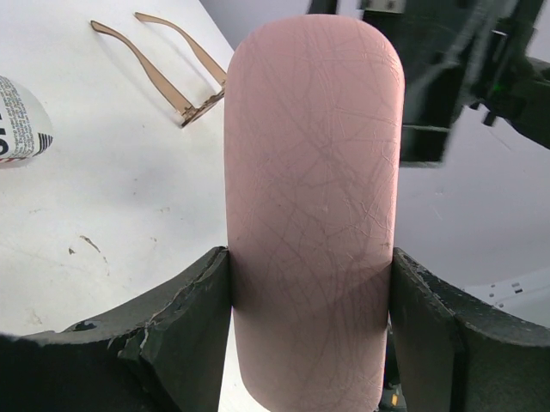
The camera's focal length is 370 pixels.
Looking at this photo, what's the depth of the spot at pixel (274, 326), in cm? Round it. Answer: 12 cm
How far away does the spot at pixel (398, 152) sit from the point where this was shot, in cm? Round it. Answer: 12 cm
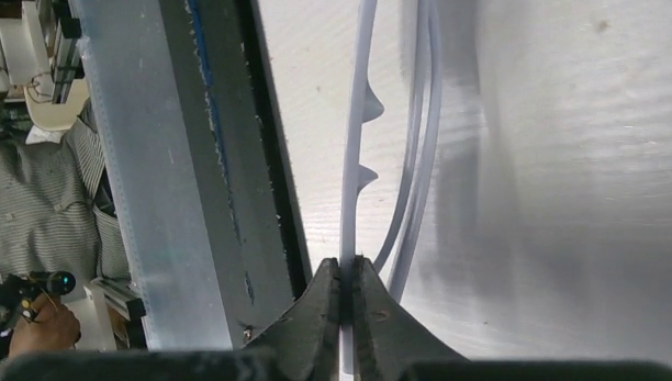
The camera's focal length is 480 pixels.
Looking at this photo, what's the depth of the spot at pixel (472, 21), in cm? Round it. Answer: 15 cm
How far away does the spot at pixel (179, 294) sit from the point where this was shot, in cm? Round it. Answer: 52 cm
